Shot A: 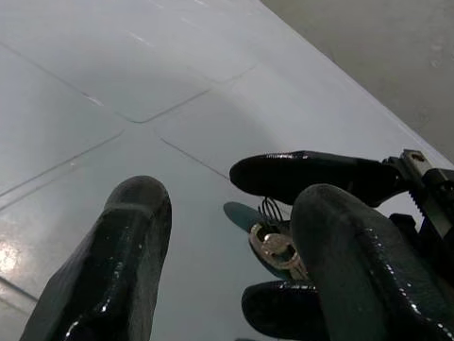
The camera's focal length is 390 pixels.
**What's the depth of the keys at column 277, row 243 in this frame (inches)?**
7.1

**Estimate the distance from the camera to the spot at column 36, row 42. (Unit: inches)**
8.5

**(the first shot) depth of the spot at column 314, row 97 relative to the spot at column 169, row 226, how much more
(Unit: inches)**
11.6

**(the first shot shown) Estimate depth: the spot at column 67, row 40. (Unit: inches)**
9.2

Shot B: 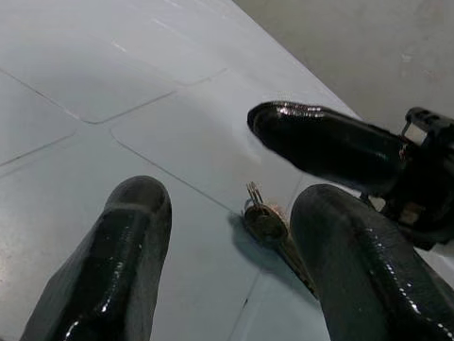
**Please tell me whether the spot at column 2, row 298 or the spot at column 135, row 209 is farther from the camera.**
spot at column 2, row 298

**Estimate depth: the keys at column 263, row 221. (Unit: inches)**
7.5

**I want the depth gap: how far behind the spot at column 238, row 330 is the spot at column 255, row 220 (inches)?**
2.0

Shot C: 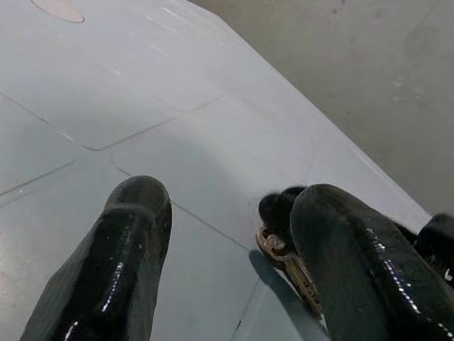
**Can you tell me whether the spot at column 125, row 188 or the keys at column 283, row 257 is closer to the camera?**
spot at column 125, row 188

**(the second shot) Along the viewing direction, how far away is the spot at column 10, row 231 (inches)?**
4.8

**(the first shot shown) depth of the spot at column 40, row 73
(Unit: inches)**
7.6

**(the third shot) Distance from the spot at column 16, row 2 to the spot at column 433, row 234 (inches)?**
13.4

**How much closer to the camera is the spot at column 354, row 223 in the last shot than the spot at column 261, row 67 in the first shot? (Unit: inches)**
12.4

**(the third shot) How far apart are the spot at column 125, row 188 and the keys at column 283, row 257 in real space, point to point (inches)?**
5.2

